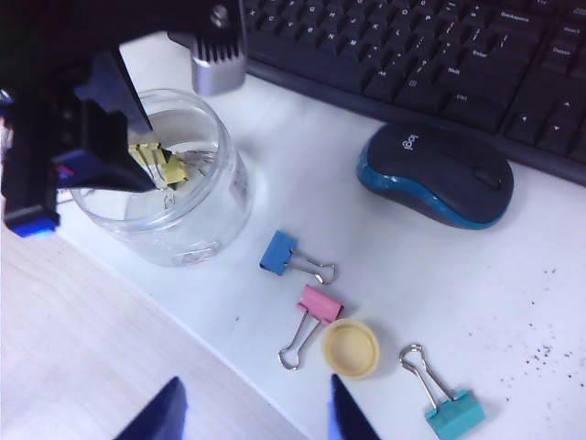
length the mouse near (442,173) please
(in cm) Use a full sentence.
In the real world, the longest dimension of the mouse near (442,173) is about 9.4 cm.

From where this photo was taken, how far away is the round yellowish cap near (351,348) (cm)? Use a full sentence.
Along the camera's viewing axis, the round yellowish cap near (351,348) is 24.1 cm out.

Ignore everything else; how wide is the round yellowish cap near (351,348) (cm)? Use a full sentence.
Edge to edge, the round yellowish cap near (351,348) spans 3.2 cm.

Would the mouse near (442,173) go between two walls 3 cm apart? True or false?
false

